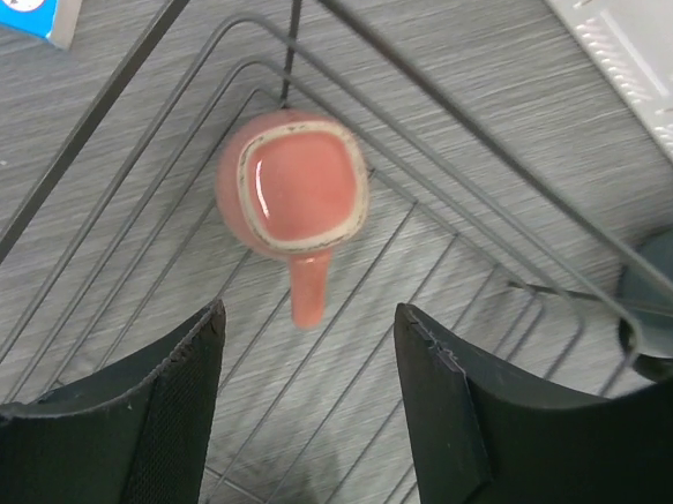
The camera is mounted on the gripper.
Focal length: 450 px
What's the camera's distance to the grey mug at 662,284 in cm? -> about 17.1 cm
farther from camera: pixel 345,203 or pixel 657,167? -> pixel 657,167
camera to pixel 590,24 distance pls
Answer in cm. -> about 26.0 cm
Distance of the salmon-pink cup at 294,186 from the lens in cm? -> about 15.0 cm
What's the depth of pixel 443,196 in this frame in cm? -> about 27.0 cm
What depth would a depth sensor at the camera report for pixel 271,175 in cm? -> about 14.8 cm
